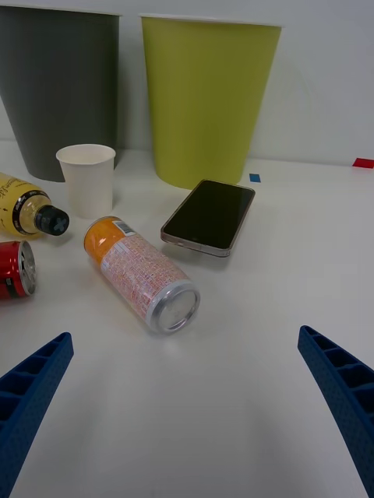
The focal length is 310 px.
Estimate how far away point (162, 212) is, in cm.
44.0
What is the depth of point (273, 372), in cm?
24.5
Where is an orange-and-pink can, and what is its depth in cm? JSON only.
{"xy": [140, 271], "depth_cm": 26.0}
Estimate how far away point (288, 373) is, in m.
0.245
